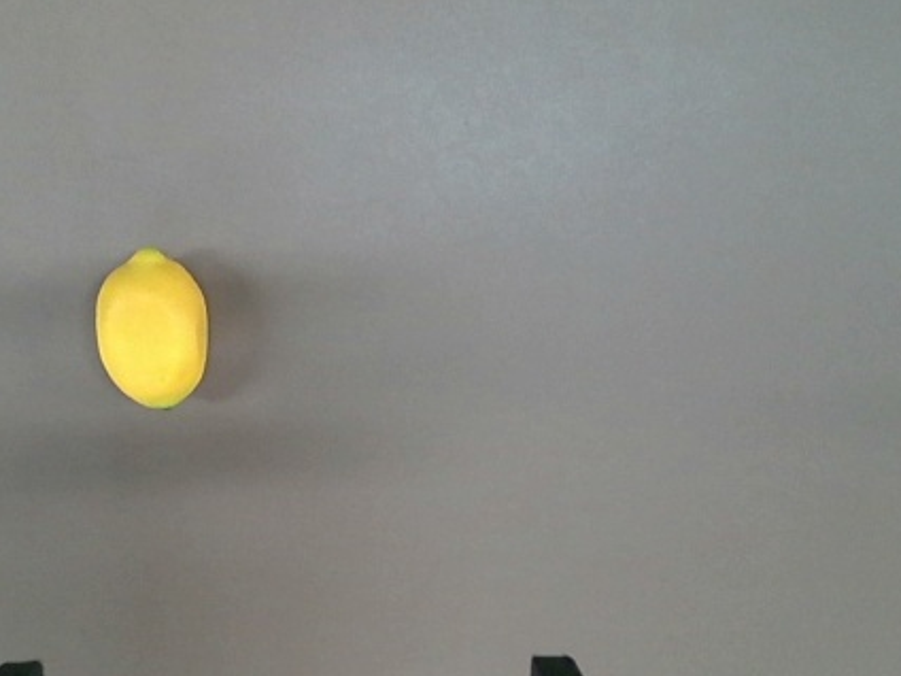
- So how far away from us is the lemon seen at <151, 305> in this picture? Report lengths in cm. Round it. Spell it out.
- forty-five centimetres
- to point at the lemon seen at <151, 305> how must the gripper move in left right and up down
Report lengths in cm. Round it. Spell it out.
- nine centimetres left / six centimetres up
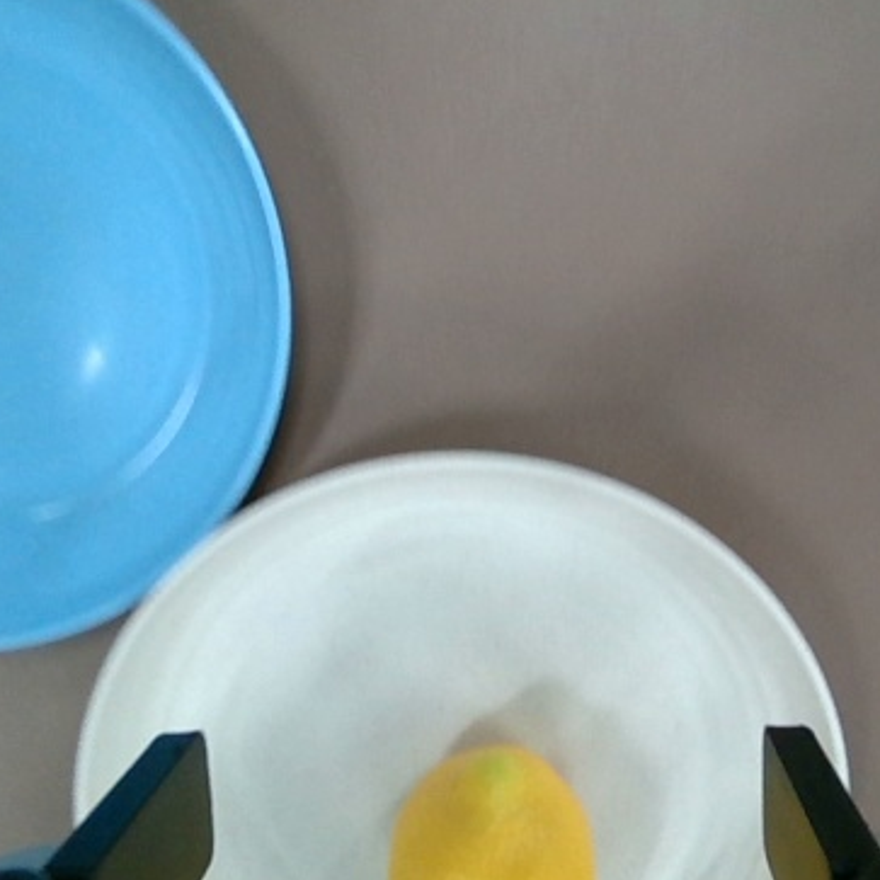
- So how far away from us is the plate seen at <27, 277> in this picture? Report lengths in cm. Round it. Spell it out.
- twenty-six centimetres
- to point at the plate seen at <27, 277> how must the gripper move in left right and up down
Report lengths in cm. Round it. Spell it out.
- thirteen centimetres left / eight centimetres up
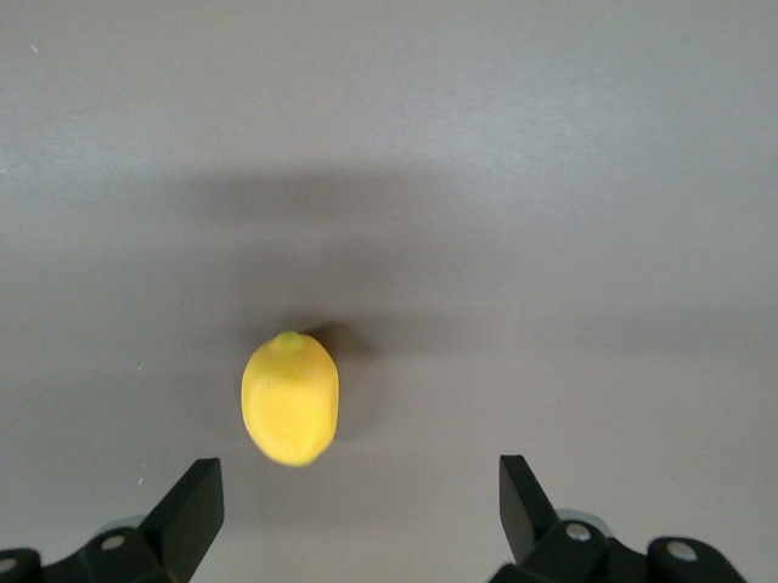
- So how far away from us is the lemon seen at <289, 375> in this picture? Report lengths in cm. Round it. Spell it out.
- twenty-nine centimetres
